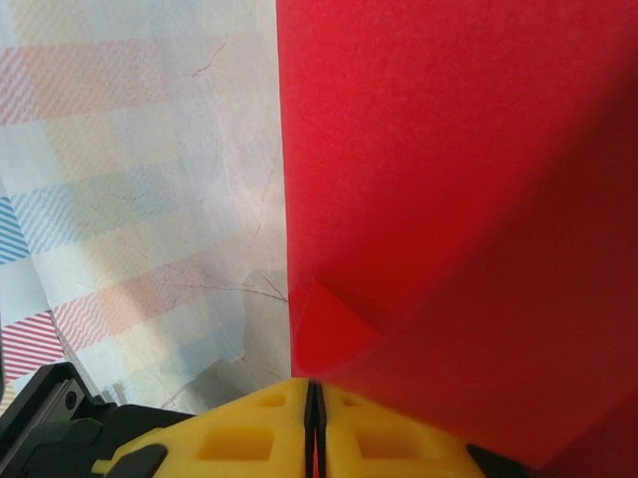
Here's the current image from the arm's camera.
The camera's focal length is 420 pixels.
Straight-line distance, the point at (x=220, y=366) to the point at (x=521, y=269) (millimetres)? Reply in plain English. It comes to 117 mm.
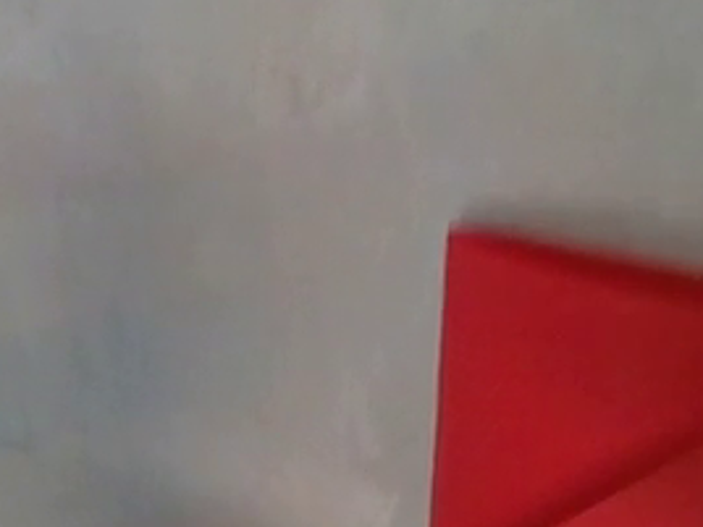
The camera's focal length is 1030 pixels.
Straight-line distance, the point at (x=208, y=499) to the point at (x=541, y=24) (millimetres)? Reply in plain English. It comes to 114 mm.
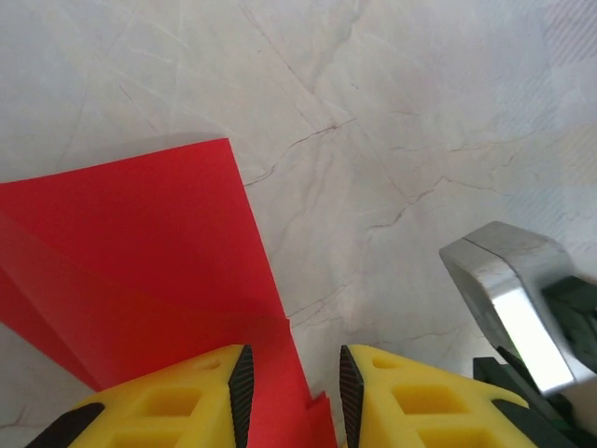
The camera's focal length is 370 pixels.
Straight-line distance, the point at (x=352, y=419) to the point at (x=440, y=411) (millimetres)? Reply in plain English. It comes to 22 mm.
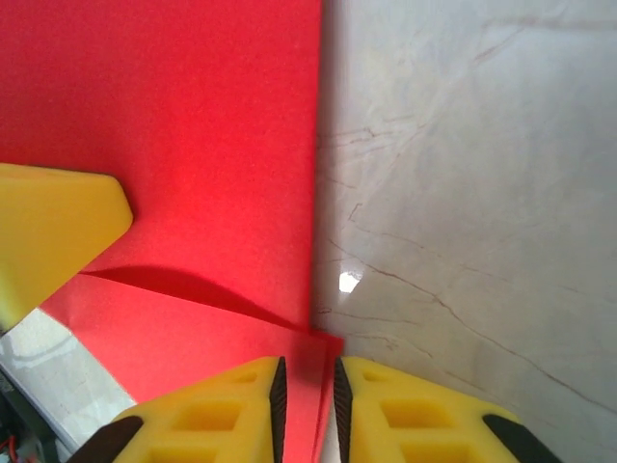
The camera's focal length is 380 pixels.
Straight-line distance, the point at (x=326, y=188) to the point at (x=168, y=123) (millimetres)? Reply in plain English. It comes to 46 mm.
